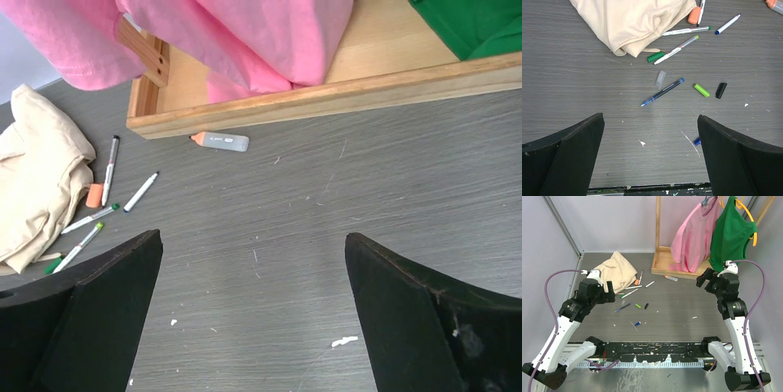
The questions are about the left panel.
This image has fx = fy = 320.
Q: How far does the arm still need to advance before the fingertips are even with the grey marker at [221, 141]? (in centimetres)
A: 29.4
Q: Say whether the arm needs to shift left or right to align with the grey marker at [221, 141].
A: left
